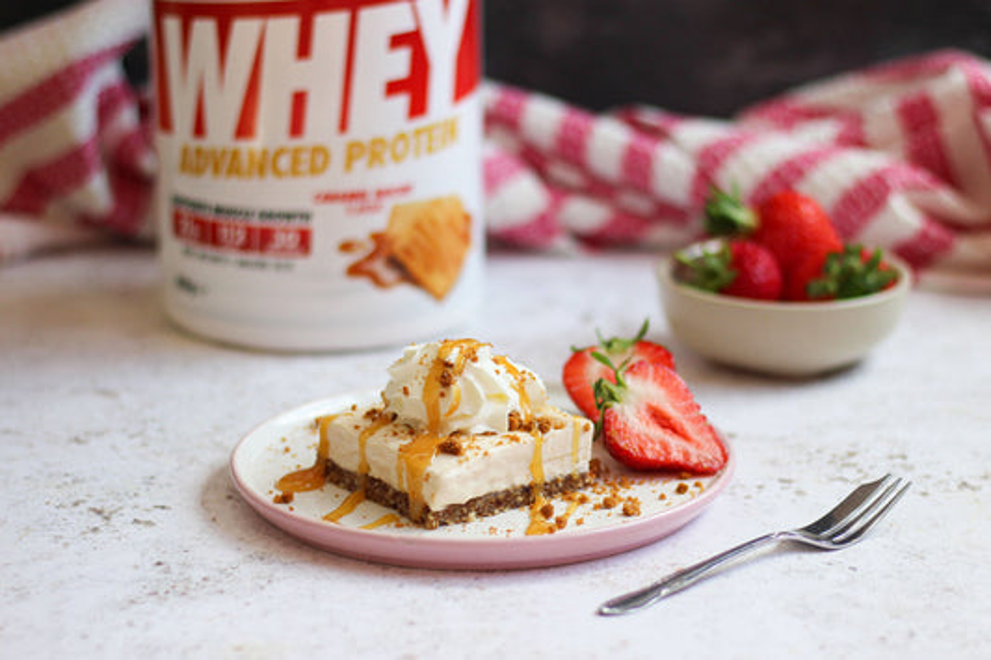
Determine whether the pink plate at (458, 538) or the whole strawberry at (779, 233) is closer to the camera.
the pink plate
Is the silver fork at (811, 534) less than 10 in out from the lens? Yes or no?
no
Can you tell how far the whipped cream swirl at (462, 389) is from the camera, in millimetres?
588 mm
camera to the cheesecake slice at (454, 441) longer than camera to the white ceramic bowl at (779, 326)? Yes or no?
no
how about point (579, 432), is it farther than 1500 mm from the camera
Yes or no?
no
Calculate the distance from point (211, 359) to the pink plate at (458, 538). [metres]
0.251 m
